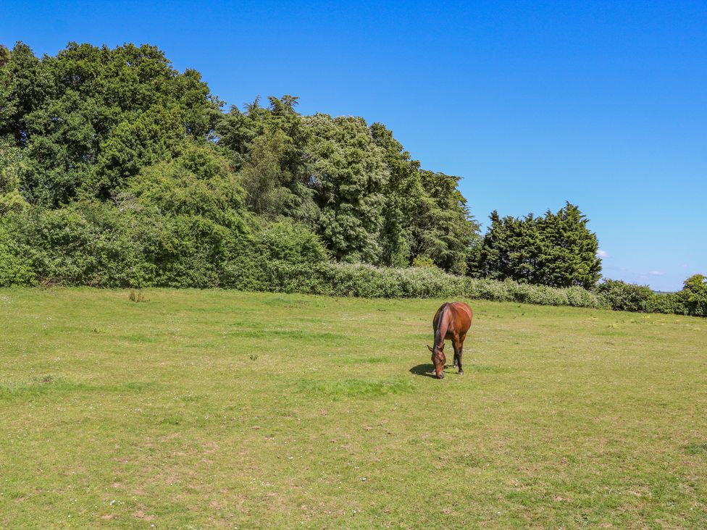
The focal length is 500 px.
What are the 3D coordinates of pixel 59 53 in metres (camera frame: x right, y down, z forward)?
(-29.55, -21.31, 50.25)

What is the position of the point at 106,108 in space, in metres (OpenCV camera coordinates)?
(-24.29, -15.44, 49.19)

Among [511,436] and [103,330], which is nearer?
[511,436]

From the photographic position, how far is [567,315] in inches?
1655

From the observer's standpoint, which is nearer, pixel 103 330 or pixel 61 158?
pixel 103 330

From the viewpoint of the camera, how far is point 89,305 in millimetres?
27266

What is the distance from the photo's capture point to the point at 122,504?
736cm

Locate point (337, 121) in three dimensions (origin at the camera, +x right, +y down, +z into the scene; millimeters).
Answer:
(-1922, -16955, 58906)

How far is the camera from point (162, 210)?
39.8 metres

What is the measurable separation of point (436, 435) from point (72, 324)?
18313 millimetres

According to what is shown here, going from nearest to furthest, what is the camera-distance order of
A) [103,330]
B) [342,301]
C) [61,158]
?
[103,330] < [342,301] < [61,158]

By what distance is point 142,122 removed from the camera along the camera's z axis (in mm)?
47938

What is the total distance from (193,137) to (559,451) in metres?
48.6

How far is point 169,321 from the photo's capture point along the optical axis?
2488 centimetres

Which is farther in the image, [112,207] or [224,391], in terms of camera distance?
[112,207]

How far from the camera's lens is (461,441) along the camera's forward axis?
10164 millimetres

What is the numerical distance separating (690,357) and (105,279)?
3381 cm

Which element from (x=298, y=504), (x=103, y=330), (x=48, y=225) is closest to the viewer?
(x=298, y=504)

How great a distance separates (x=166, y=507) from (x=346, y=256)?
43.6m

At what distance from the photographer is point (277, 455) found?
367 inches

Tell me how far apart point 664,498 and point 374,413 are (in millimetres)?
6087

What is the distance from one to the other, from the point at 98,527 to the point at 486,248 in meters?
62.5

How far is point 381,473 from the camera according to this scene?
8.63 metres
